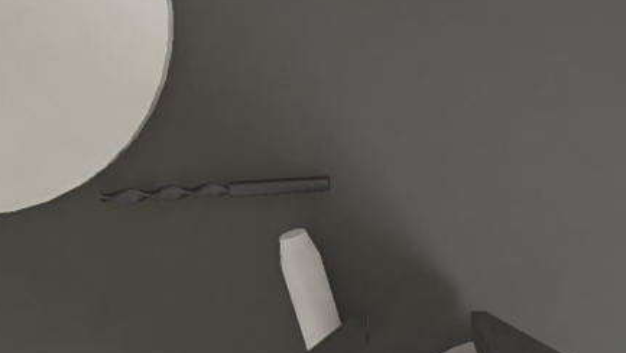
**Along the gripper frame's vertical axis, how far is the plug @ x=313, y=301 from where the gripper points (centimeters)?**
Up: 0.9 centimeters.

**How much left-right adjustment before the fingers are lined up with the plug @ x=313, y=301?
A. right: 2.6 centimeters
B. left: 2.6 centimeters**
B

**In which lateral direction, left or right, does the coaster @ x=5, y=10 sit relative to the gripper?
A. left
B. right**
A

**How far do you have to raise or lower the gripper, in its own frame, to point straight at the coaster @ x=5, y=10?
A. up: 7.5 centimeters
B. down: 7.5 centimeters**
A

